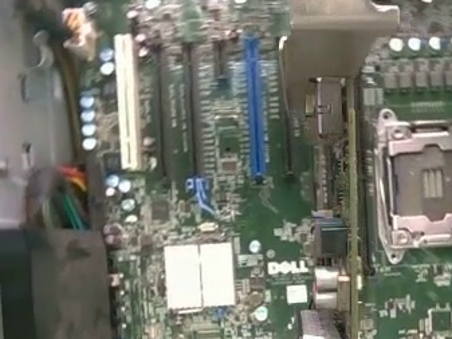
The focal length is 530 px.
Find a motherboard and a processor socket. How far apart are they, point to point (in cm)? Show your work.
Motherboard: at (221, 194), depth ≈ 35.1 cm
Processor socket: at (432, 192), depth ≈ 35.2 cm
Gap across the image ≈ 14.0 cm
Depth gap = 35.2 - 35.1 = 0.1 cm
Total distance = √(gap across the image² + depth gap²) = √(14.0² + 0.1²) = 14.0 cm
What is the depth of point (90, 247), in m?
0.305
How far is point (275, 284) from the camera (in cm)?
35.3
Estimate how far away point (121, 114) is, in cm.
33.5
